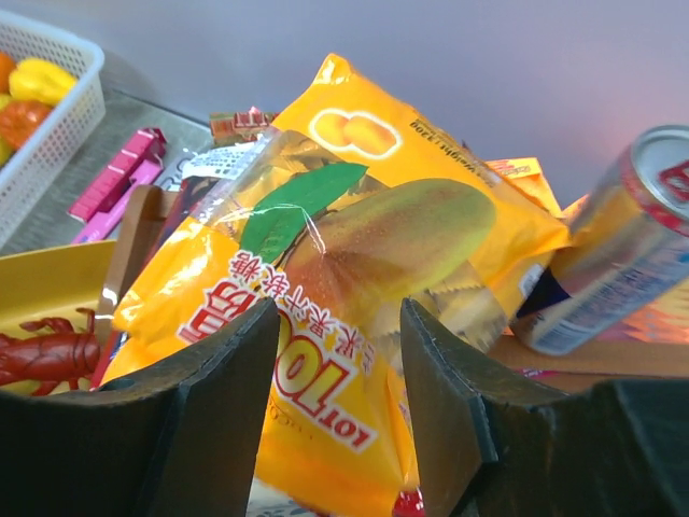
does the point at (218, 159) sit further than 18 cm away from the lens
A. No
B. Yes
B
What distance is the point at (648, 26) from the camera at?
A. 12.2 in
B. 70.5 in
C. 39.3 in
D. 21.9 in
A
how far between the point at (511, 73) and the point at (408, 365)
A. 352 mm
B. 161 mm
A
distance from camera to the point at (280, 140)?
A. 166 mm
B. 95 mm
A
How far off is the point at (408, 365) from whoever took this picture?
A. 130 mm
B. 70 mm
A
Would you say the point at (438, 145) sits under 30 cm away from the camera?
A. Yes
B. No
A
